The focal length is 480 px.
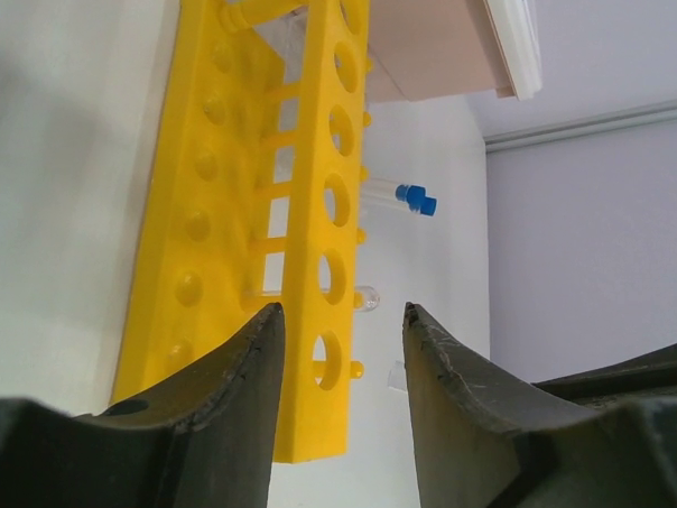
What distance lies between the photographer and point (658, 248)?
0.797 m

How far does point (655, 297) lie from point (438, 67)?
25.13 inches

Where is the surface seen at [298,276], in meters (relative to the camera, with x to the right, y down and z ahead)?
(-0.014, 0.008, 0.170)

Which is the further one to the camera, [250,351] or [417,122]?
[417,122]

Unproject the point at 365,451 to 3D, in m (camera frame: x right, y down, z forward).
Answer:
(0.023, 0.162, 0.393)

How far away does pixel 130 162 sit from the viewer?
0.216m

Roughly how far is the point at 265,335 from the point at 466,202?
2.296 feet

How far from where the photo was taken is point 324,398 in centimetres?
17.2

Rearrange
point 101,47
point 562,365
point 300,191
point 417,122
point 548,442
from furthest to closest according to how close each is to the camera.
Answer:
1. point 562,365
2. point 417,122
3. point 101,47
4. point 300,191
5. point 548,442

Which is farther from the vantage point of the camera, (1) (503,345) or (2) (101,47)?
(1) (503,345)

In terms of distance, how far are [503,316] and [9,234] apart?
0.841 m

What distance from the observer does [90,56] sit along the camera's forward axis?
0.664ft

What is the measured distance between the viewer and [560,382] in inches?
7.41

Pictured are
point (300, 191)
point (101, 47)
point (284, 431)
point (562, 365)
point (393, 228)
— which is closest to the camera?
point (284, 431)

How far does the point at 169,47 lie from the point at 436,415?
22.8 centimetres

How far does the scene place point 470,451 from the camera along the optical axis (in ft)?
0.208

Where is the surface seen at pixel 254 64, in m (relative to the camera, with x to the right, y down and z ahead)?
(-0.048, -0.109, 0.279)

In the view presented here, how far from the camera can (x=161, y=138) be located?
0.742 ft

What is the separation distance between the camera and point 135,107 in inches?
8.68

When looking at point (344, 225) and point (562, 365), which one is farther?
point (562, 365)

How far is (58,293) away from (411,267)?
38.8cm

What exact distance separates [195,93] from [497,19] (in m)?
0.201

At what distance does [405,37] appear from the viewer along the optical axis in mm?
344
